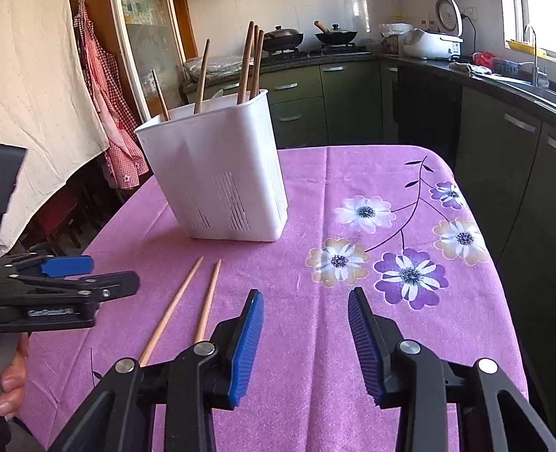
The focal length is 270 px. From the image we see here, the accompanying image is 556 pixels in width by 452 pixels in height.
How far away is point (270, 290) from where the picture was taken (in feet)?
0.83

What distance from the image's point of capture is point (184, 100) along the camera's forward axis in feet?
5.19

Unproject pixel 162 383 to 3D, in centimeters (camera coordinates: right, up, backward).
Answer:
(-3.6, -4.7, -6.6)

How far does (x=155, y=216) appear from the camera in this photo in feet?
1.36

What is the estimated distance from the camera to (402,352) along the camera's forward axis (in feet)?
0.24

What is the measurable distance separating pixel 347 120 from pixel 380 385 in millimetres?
1858

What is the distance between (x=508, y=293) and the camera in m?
0.66

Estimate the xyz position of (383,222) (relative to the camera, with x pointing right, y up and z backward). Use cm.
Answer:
(12.0, 0.4, -29.1)

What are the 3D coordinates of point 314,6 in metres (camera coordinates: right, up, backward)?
(0.237, 1.740, -1.592)

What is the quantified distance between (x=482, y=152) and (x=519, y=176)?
198 millimetres

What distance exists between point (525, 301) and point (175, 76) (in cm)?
210.2

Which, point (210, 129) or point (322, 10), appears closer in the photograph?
point (210, 129)

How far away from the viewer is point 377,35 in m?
1.71

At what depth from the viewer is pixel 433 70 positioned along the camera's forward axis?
857 millimetres

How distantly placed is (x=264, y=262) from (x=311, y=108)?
5.264ft

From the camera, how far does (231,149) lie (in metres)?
0.23

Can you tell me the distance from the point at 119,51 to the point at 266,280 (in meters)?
1.28

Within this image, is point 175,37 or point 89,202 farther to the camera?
point 89,202

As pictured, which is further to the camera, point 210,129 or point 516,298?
point 516,298

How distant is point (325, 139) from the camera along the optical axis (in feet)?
5.90

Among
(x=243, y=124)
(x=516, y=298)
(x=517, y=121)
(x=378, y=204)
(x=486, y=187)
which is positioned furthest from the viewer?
(x=486, y=187)

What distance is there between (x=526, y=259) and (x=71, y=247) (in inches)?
113.65

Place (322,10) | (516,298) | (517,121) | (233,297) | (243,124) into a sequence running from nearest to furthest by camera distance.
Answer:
(243,124), (233,297), (517,121), (516,298), (322,10)
